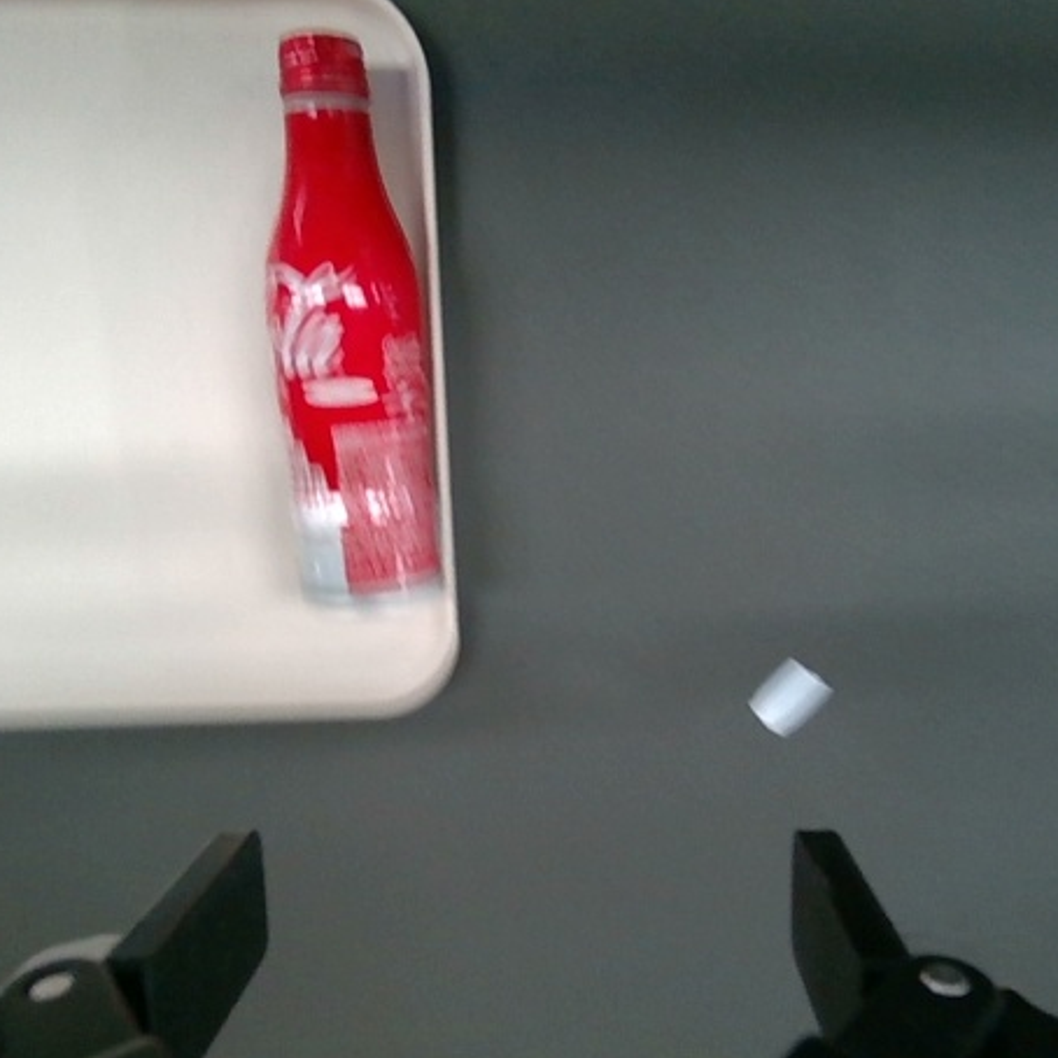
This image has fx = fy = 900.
Roughly how long would you say the bottle at (343, 280) is? I need it in centimetres. Return JSON.
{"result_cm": 19.2}
Which is farther out, the small white scrap at (793, 690) or the bottle at (343, 280)? Return JSON.
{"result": "small white scrap"}
Any idea how wide the bottle at (343, 280) is? I need it in centimetres. Return JSON.
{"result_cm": 5.3}
Would you mind estimating how wide the small white scrap at (793, 690) is? I need it in centimetres. Return JSON.
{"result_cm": 3.0}
